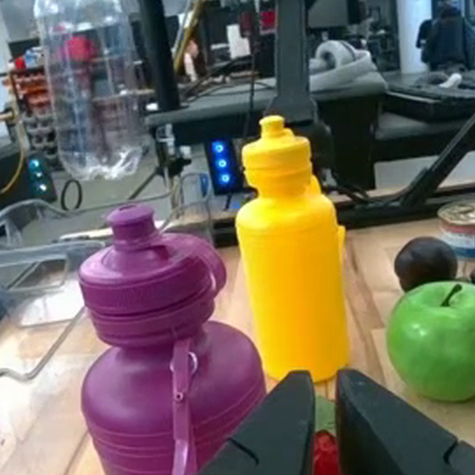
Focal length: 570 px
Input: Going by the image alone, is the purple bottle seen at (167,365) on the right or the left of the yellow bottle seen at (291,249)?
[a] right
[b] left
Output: [b] left
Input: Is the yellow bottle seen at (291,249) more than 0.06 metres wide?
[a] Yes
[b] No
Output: [a] Yes
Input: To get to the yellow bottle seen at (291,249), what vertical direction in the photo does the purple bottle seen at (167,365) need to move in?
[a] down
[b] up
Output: [b] up
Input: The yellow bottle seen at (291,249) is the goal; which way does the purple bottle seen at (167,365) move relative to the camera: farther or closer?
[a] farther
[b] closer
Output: [a] farther
